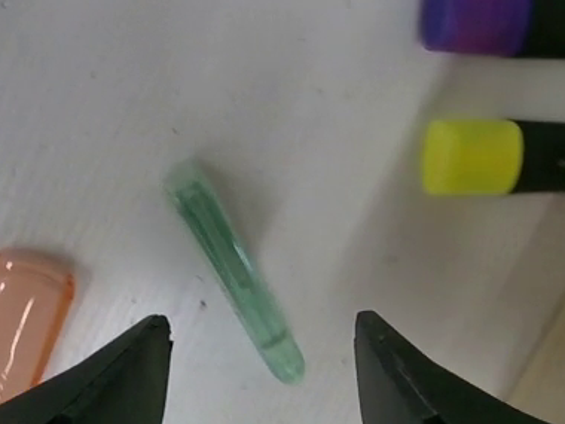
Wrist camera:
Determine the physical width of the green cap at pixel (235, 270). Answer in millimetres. 13
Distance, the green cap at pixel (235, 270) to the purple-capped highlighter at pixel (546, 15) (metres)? 0.135
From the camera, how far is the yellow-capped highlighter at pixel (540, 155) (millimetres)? 212
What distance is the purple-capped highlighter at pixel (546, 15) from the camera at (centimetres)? 19.6
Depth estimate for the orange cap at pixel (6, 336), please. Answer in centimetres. 17.3
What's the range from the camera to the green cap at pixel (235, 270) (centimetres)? 19.6
